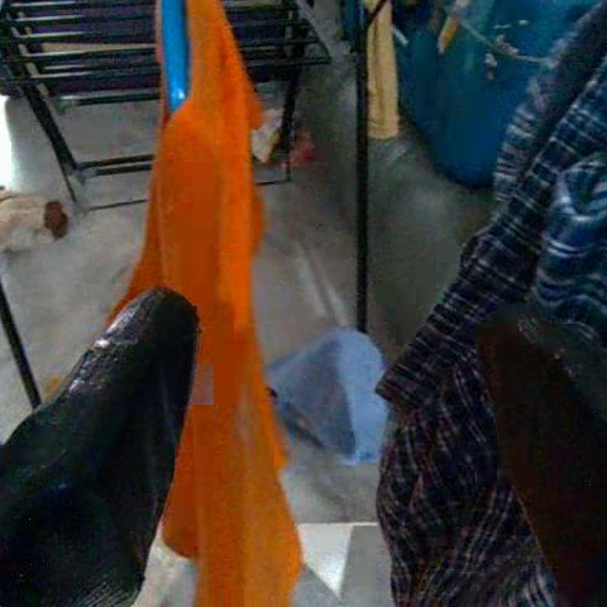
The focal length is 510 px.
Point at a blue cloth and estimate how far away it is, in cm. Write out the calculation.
Pixel: (324, 386)
Opposite edges: (310, 344), (368, 461)
Size in pixels = √((368 - 310)² + (461 - 344)²) = 131 px
Real size ≈ 22.2 cm
Distance from the camera = focal length × real size / size in pixels = 510 × 22.2 / 131 = 86.4 cm
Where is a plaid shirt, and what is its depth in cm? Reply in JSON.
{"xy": [591, 237], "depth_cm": 16.5}
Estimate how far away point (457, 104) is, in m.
0.62
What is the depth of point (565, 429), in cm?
7.2
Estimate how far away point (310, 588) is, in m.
0.71
